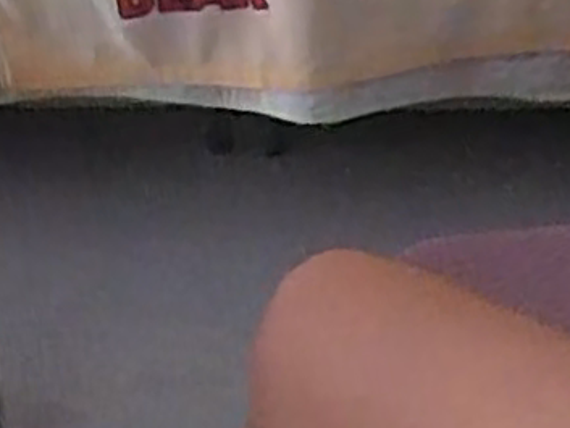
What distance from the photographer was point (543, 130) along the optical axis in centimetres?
123.8

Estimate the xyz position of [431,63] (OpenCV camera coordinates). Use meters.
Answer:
(0.137, -0.140, 1.025)

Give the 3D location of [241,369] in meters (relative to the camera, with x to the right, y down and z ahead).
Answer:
(-0.053, 0.189, 1.309)

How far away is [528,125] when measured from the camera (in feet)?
4.04

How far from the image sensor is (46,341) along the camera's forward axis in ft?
3.90

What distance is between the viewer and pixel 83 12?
96.6 centimetres

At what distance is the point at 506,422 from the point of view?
47.9 cm

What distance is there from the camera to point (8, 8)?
0.95 meters

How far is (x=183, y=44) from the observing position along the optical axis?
99.3 cm

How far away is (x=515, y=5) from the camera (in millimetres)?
1002

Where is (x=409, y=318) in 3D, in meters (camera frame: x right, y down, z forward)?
(0.062, 0.053, 0.541)

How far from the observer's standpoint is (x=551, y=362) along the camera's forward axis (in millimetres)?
503
